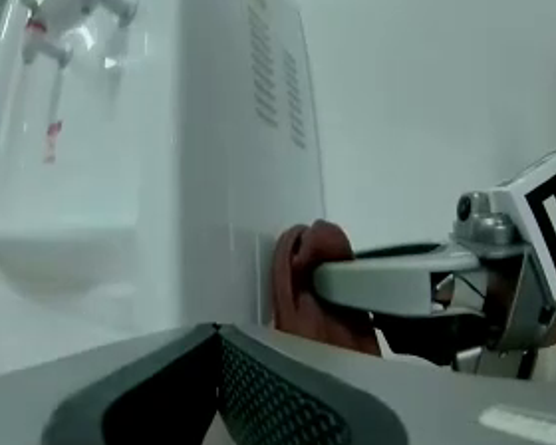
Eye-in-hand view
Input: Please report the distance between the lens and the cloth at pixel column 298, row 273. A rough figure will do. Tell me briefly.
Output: Roughly 21 centimetres.
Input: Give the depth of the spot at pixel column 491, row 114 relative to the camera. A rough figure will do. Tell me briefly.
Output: About 32 centimetres.
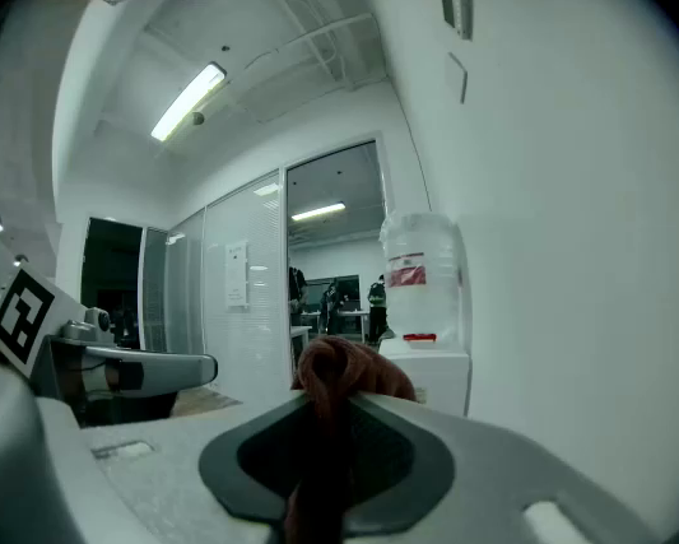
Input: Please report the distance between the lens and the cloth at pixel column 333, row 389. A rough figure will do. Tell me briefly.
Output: Roughly 9 centimetres.
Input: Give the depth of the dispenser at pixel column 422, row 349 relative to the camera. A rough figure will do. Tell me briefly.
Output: About 56 centimetres.
